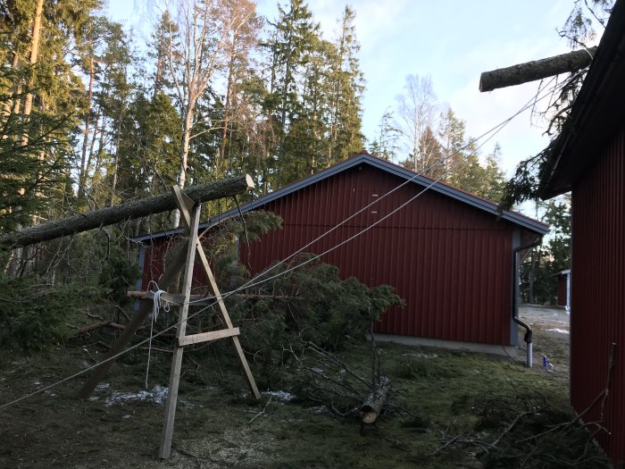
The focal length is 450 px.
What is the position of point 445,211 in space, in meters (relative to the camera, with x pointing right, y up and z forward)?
(3.39, 0.59, 11.63)

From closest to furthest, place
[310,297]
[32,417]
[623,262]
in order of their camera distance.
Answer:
[623,262] < [32,417] < [310,297]

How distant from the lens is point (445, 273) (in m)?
11.5

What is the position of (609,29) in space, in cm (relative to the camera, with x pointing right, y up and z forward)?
(192, 133, 294)

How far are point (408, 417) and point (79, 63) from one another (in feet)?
81.0

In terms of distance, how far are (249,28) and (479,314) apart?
635 inches

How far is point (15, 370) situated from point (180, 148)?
1311 centimetres

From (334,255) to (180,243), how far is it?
4.55 m

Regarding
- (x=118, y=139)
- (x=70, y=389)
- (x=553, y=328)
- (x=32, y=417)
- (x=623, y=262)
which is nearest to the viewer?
(x=623, y=262)

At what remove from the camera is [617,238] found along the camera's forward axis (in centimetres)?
413

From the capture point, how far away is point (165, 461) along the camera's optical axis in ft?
13.6

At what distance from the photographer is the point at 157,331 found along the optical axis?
26.0 ft

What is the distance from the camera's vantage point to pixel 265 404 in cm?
601

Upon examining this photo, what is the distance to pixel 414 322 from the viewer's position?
1159 cm

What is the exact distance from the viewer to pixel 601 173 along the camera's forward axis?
4.77 meters

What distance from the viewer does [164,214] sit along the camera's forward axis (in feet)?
59.6

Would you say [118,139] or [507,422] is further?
[118,139]

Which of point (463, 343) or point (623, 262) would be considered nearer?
point (623, 262)

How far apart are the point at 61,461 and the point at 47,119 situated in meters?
3.31

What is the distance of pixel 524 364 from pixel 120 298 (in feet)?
27.3

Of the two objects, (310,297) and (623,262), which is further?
(310,297)

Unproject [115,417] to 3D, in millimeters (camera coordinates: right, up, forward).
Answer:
(-2283, -2123, 5273)

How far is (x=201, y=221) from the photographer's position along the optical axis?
549 inches
